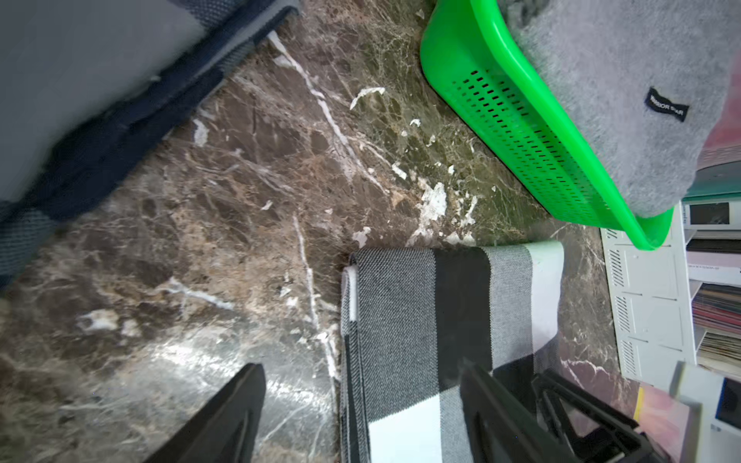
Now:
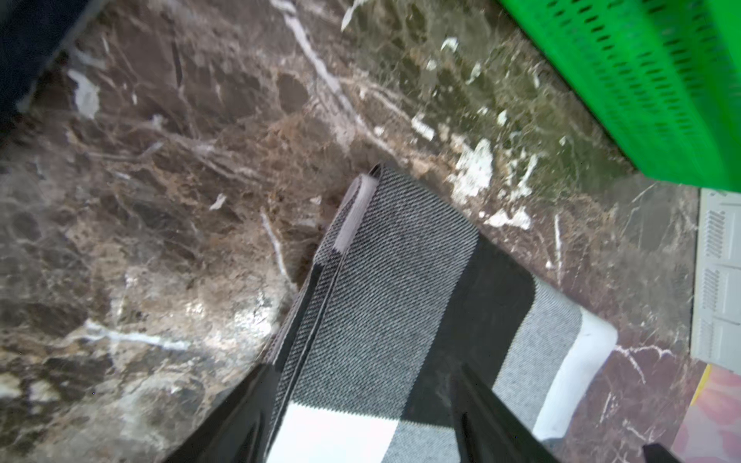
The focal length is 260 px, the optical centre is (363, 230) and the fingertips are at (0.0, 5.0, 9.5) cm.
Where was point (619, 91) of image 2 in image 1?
[521, 157]
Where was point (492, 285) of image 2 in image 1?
[459, 277]
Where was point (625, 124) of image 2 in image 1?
[531, 179]
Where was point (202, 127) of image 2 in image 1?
[263, 158]
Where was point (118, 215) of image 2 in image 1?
[205, 206]
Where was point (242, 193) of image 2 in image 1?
[282, 201]
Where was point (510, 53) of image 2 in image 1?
[453, 130]
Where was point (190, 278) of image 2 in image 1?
[242, 255]
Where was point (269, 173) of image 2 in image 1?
[301, 190]
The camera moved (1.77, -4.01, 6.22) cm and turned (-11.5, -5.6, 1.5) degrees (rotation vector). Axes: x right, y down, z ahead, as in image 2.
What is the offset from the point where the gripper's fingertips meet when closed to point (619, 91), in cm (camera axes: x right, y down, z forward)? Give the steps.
Match in image 1: (521, 157)
Lens distortion: small
Without the rotation = (521, 157) rotated by (11.5, 5.6, -1.5) degrees = (571, 83)
Shift in x = 571 - 619 = -48 px
Pixels from centre = 571 - 363 = 208 px
Depth = (focal length * move right - pixels from centre * move ahead) / shift = (260 * 1.77 - 208 * 6.22) / (-48) = (460.2 - 1293.76) / (-48) = -833.56 / (-48) = 17.4 cm
Right of the camera ~ 17.3 cm
Down from the camera ~ -8.8 cm
From the fingertips = (right, down, depth) - fingertips = (17.3, -8.8, 17.4) - (0.0, 5.0, 9.5) = (17.3, -13.8, 7.9) cm
Would the fingertips close on that exact spot? no
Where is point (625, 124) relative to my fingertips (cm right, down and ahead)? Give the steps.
Match in image 1: (531, 179)
Lens distortion: small
Without the rotation = (531, 179) rotated by (11.5, 5.6, -1.5) degrees = (581, 110)
Shift in x = 581 - 625 = -44 px
Pixels from centre = 581 - 363 = 218 px
Depth = (focal length * move right - pixels from centre * move ahead) / shift = (260 * 1.77 - 218 * 6.22) / (-44) = (460.2 - 1355.96) / (-44) = -895.76 / (-44) = 20.4 cm
Right of the camera ~ 20.7 cm
Down from the camera ~ -7.9 cm
From the fingertips = (right, down, depth) - fingertips = (20.7, -7.9, 20.4) - (0.0, 5.0, 9.5) = (20.7, -12.9, 10.9) cm
Would the fingertips close on that exact spot? no
